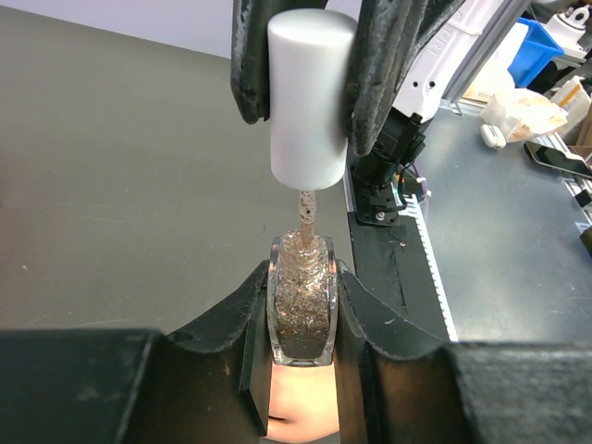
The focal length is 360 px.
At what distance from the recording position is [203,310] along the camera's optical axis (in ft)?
1.298

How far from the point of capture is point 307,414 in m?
0.330

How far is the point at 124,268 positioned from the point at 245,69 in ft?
1.284

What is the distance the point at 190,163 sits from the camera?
1.676 ft

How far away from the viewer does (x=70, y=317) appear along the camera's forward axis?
354 millimetres

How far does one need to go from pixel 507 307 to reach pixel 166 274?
1.525 feet

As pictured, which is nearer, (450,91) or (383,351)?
(383,351)

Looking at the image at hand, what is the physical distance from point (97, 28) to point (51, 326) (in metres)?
0.559

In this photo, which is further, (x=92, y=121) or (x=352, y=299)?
(x=92, y=121)

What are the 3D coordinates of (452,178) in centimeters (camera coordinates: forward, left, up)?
(65.7, -27.8, 8.1)

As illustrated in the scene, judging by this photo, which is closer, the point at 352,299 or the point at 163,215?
the point at 352,299

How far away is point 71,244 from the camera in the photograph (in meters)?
0.397

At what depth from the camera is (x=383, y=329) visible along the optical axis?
81 mm

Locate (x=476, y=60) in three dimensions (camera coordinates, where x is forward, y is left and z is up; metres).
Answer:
(0.740, -0.364, 0.335)

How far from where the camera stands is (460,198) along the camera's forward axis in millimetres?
628

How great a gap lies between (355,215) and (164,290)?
11.19 inches

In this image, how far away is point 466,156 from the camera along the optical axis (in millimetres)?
709
